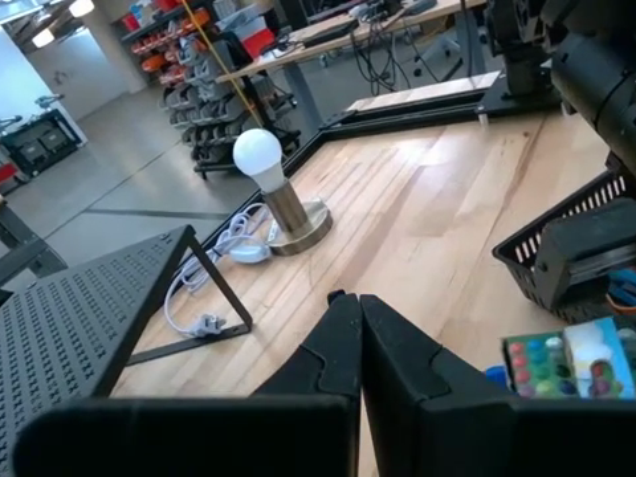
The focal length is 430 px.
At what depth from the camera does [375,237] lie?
1.649ft

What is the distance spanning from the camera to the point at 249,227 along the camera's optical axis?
626 mm

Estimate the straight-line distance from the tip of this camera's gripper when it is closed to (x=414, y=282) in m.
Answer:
0.314

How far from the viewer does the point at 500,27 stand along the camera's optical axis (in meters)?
0.546

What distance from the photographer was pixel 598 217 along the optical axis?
0.179 metres

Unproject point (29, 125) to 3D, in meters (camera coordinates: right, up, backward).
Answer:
(-3.454, 1.357, -5.128)

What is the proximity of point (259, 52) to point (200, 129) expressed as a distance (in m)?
1.037

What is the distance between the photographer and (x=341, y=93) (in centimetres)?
363.0

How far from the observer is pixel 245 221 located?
0.620 metres

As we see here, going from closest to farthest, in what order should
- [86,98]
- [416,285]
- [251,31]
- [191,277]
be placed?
[416,285]
[191,277]
[251,31]
[86,98]

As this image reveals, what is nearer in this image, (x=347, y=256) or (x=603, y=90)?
(x=603, y=90)

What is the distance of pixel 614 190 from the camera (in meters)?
0.344

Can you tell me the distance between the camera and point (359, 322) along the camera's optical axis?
0.286 ft

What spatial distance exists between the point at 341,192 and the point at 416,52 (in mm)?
2837

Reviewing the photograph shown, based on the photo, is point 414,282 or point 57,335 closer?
point 57,335

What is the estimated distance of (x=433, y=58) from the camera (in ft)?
10.373

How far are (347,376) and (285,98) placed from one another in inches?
146.29

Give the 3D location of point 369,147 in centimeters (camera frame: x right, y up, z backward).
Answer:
(8.5, 15.1, -71.9)

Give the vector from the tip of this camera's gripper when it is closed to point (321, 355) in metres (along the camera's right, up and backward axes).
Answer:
(-0.010, 0.001, 0.038)

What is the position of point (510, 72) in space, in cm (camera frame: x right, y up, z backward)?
(25.9, 22.4, -57.4)

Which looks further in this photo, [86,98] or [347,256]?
[86,98]

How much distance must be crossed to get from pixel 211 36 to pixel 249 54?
26.5 centimetres

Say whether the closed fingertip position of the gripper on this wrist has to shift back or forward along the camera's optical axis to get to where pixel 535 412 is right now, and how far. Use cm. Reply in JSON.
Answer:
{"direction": "back", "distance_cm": 7.5}

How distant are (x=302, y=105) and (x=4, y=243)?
202.8cm

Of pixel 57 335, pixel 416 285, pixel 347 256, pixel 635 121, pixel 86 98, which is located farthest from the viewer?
pixel 86 98

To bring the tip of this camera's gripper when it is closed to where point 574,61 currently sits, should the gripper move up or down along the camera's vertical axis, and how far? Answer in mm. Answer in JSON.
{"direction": "up", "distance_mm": 107}

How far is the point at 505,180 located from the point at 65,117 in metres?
6.038
